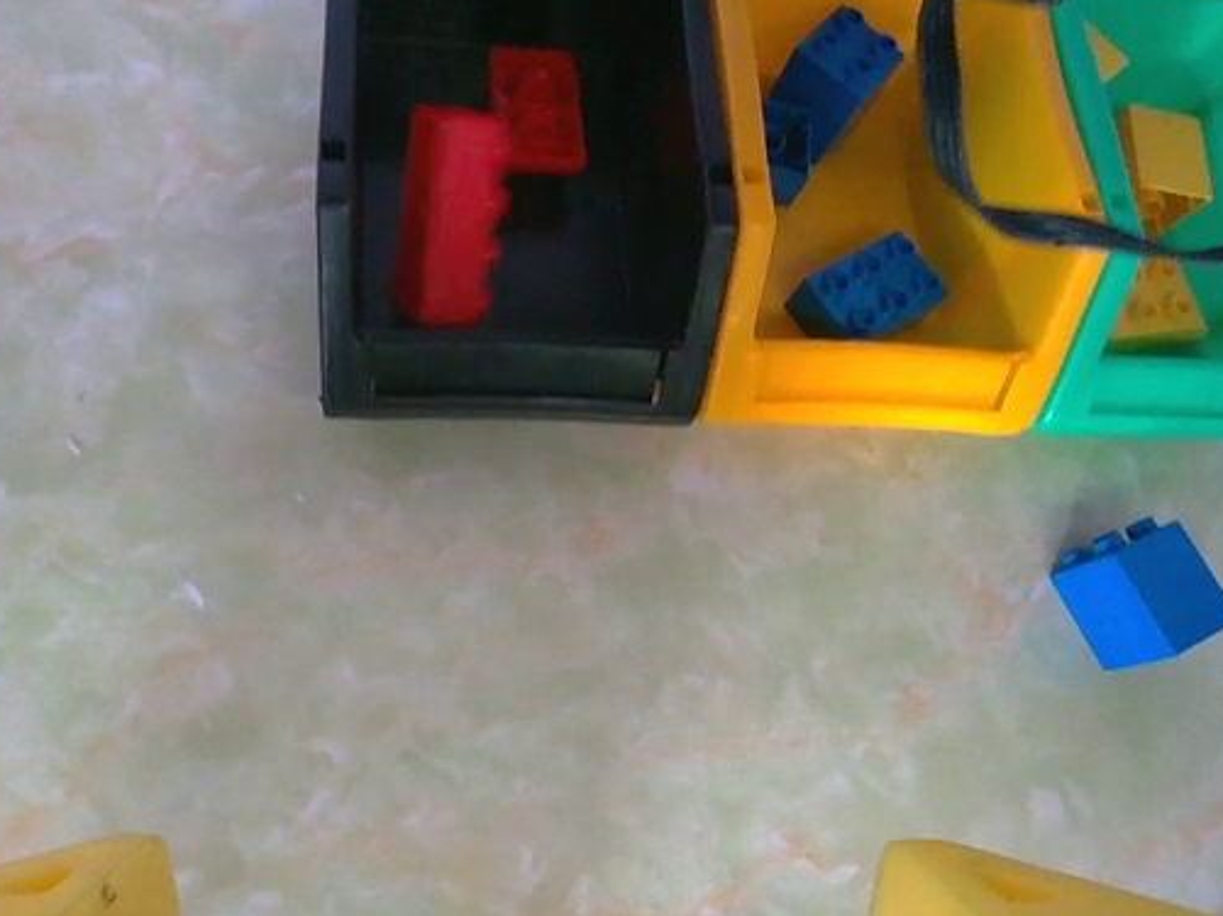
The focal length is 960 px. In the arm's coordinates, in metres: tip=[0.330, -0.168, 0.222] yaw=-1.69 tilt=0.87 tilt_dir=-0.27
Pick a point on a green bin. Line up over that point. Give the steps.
Green bin: at (1172, 396)
Going straight down, the gripper lands at: (404, 854)
Offset right in the image ≈ 0.257 m
Offset up in the image ≈ 0.155 m
Image right, in the arm's axes = (cos(yaw), sin(yaw)) = (cos(-1.69), sin(-1.69)) = (-0.119, -0.993)
Image up, in the arm's axes = (-sin(yaw), cos(yaw)) = (0.993, -0.119)
Move = offset right × image right + offset up × image up = 0.257 × (-0.119, -0.993) + 0.155 × (0.993, -0.119) = (0.123, -0.274) m
Target = tip + move = (0.330, -0.168) + (0.123, -0.274) = (0.453, -0.442) m
Distance to move = √(0.123² + (-0.274)²) = 0.300 m
Lined up before the move (within 0.02 m)? 0.300 ≥ 0.02, so no
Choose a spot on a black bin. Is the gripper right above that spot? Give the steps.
Black bin: at (508, 387)
Going straight down, the gripper lands at: (404, 854)
Offset right in the image ≈ 0.023 m
Offset up in the image ≈ 0.139 m
Image right, in the arm's axes = (cos(yaw), sin(yaw)) = (cos(-1.69), sin(-1.69)) = (-0.119, -0.993)
Image up, in the arm's axes = (-sin(yaw), cos(yaw)) = (0.993, -0.119)
Move = offset right × image right + offset up × image up = 0.023 × (-0.119, -0.993) + 0.139 × (0.993, -0.119) = (0.135, -0.039) m
Target = tip + move = (0.330, -0.168) + (0.135, -0.039) = (0.465, -0.207) m
Distance to move = √(0.135² + (-0.039)²) = 0.141 m
Lined up (within 0.02 m)? 0.141 ≥ 0.02, so no
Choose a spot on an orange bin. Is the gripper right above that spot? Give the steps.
Orange bin: at (880, 387)
Going straight down, the gripper lands at: (404, 854)
Offset right in the image ≈ 0.147 m
Offset up in the image ≈ 0.147 m
Image right, in the arm's axes = (cos(yaw), sin(yaw)) = (cos(-1.69), sin(-1.69)) = (-0.119, -0.993)
Image up, in the arm's axes = (-sin(yaw), cos(yaw)) = (0.993, -0.119)
Move = offset right × image right + offset up × image up = 0.147 × (-0.119, -0.993) + 0.147 × (0.993, -0.119) = (0.128, -0.163) m
Target = tip + move = (0.330, -0.168) + (0.128, -0.163) = (0.458, -0.331) m
Distance to move = √(0.128² + (-0.163)²) = 0.207 m
Lined up (within 0.02 m)? 0.207 ≥ 0.02, so no
